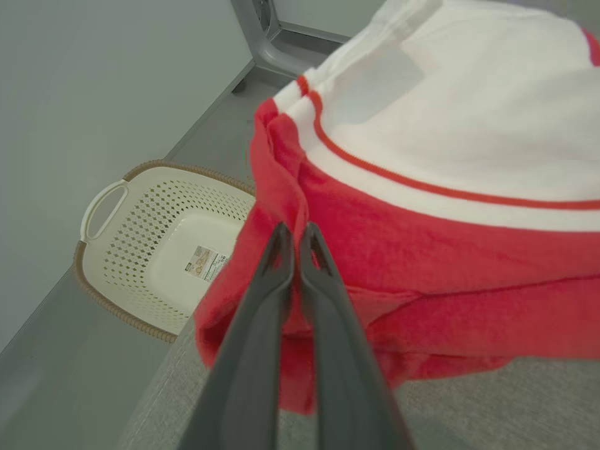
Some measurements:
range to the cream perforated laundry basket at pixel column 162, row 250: 23.7 in.
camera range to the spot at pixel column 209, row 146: 25.9 in.
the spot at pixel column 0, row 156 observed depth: 14.9 in.
